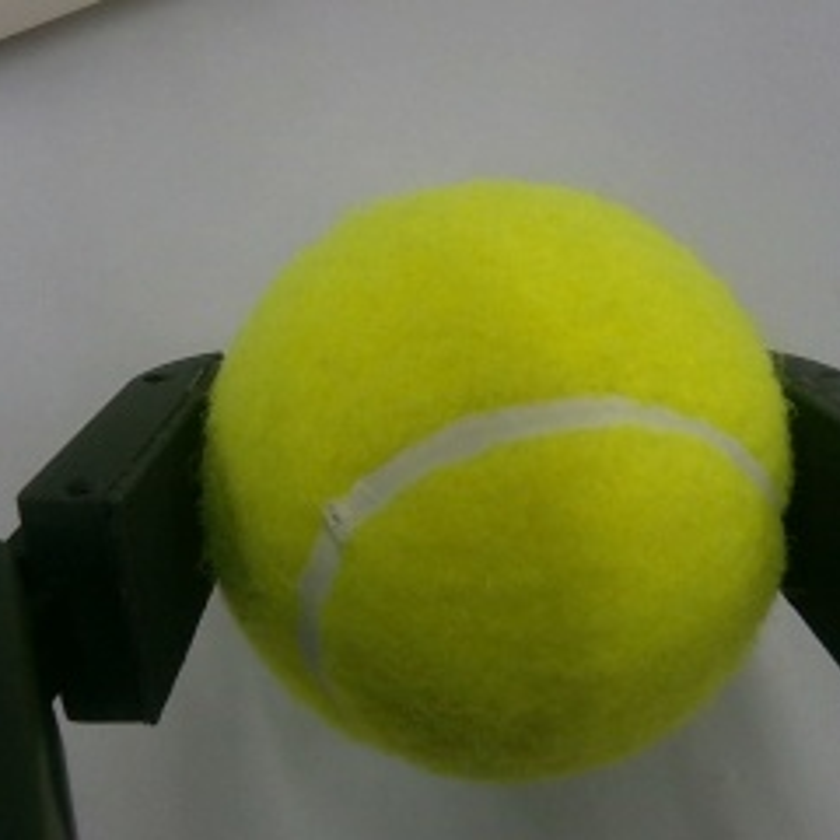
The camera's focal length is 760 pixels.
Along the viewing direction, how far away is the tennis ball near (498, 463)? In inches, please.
about 2.7 in
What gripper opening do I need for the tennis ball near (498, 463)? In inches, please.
about 2.5 in
